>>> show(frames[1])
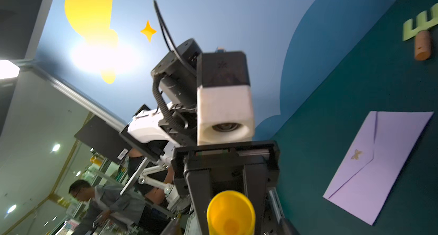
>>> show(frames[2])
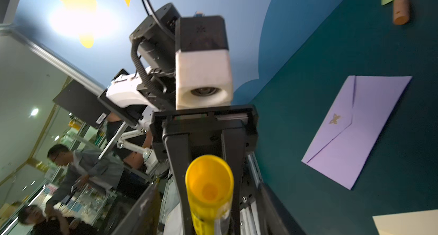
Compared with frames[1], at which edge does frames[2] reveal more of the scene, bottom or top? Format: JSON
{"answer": "bottom"}
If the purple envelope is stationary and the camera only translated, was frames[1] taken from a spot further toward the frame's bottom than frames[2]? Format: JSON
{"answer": "no"}
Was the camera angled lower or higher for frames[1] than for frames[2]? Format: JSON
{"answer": "higher"}
